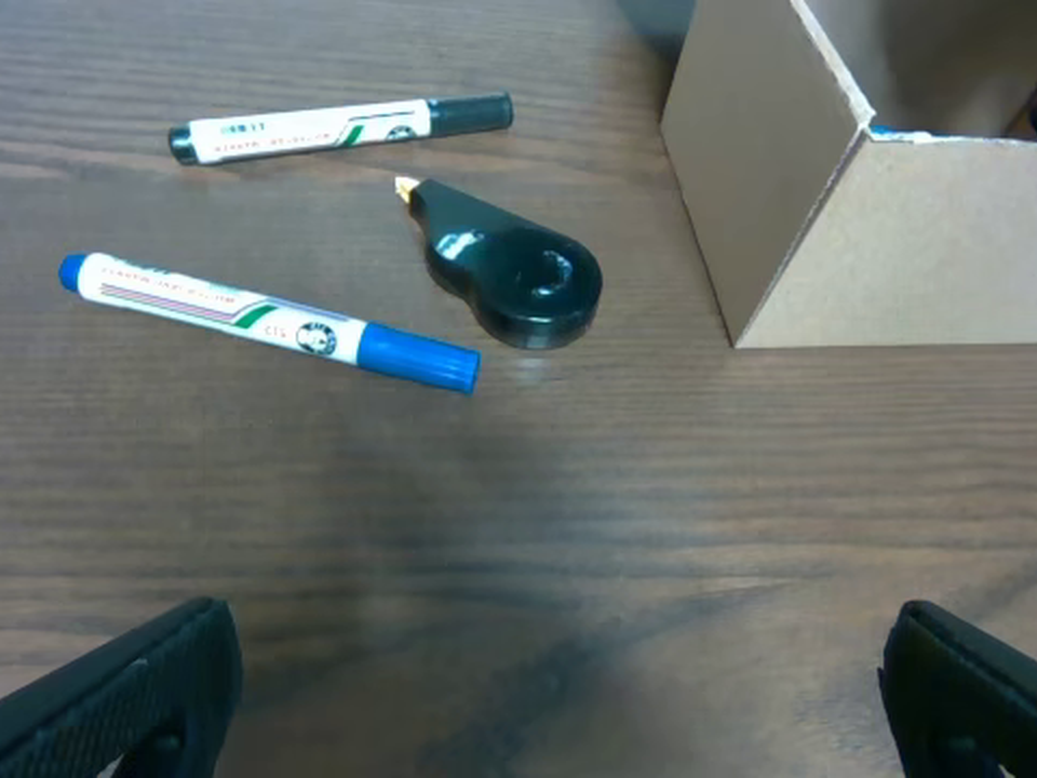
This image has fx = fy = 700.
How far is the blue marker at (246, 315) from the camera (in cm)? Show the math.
Real span ≈ 14.0 cm
Edge pixels: (59, 268), (476, 374)
Span in pixels = √((476 - 59)² + (374 - 268)²) = 430 px
Distance = focal length · real span / span in pixels = 700 · 14.0 / 430 = 22.8 cm
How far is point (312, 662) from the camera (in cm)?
18.6
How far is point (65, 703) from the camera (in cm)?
6.5
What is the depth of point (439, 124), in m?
0.300
